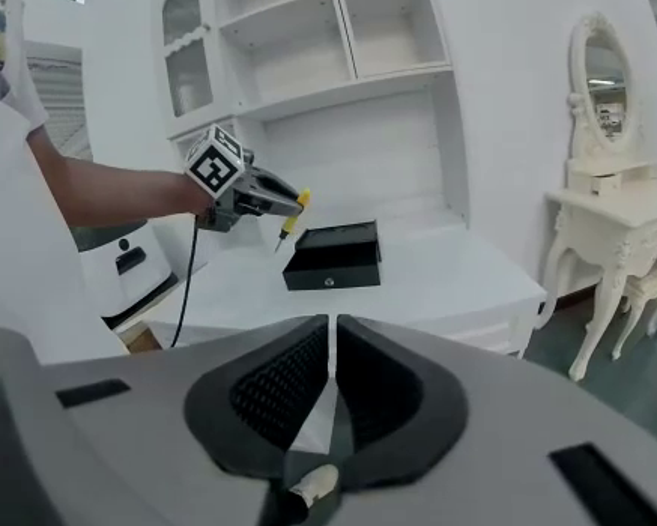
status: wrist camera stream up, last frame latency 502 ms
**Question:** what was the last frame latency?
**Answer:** 502 ms

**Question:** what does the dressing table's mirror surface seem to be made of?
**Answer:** It looks like reflective glass.

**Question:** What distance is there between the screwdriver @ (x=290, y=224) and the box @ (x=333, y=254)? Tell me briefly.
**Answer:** The estimated distance from the box @ (x=333, y=254) to the screwdriver @ (x=290, y=224) is 254 millimetres.

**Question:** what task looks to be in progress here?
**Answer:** Someone seems to be using a hand-held gripper to put a screwdriver into an open black box, or to take it out.

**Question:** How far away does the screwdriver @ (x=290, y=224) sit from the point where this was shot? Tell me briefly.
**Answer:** In camera coordinates, the screwdriver @ (x=290, y=224) has a depth of 406 millimetres.

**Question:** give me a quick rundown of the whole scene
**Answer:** A person in white on the left holds a gripper with a marker cube on it, gripping a screwdriver near an open black box on a white desk. White shelves rise behind the desk, and an ornate white dressing table with an oval mirror stands on the right. The camera's own dark gripper jaws are at the bottom of the view.

